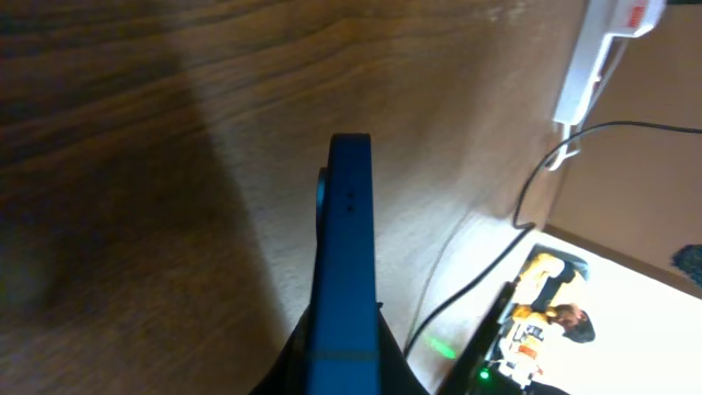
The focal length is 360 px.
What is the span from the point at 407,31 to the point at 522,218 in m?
0.463

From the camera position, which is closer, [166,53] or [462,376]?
[166,53]

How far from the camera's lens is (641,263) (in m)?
0.788

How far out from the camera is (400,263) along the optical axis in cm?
20.5

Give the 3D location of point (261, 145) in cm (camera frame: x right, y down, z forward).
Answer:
(-2.5, -1.4, 9.7)

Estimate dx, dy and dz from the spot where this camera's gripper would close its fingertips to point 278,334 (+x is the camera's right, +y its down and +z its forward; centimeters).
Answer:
(-2.7, 1.7, 3.8)

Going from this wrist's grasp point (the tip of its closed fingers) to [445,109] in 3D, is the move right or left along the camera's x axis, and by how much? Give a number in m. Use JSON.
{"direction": "right", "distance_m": 0.049}

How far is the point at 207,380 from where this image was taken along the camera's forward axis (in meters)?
0.112

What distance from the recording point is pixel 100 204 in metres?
0.070

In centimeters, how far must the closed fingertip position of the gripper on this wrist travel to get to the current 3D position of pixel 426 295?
18.5

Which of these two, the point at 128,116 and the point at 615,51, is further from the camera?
the point at 615,51

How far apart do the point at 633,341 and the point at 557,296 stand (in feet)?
1.862

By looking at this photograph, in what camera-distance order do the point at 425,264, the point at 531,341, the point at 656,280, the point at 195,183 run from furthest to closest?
the point at 531,341 → the point at 656,280 → the point at 425,264 → the point at 195,183

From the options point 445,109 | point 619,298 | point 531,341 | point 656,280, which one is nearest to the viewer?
point 445,109

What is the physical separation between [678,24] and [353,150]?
2.667 feet

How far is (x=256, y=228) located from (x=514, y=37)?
210mm

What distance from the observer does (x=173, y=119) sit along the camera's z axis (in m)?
0.076

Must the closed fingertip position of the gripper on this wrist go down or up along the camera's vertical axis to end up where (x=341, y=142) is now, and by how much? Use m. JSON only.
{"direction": "up", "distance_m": 0.048}

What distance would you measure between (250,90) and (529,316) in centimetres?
288.5

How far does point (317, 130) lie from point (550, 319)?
2816mm

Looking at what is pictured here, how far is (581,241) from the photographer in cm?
85.6

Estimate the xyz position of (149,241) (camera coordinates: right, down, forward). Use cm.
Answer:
(-4.6, 1.0, 8.1)

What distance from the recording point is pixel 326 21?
9.9 cm

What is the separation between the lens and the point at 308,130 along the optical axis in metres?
0.109

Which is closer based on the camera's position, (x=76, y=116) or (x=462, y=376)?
(x=76, y=116)

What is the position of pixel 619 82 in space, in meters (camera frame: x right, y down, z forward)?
(0.523, -0.226, 0.688)

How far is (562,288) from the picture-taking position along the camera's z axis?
237.9cm
